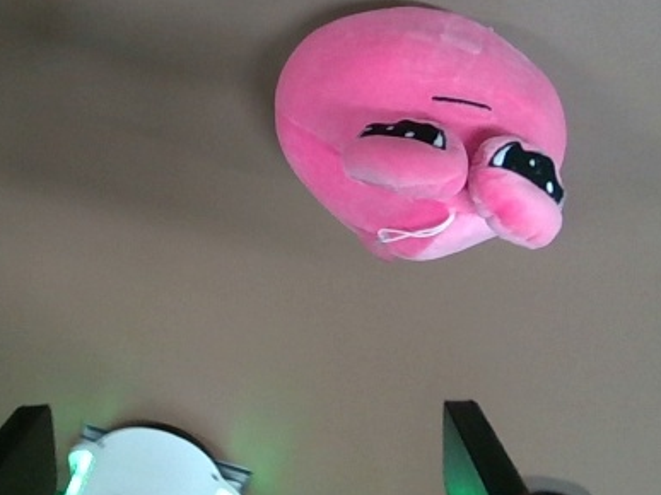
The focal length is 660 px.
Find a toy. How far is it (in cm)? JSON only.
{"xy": [426, 157], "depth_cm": 31.1}
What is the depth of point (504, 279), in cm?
54.6
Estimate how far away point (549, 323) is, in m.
0.559
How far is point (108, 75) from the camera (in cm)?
51.5
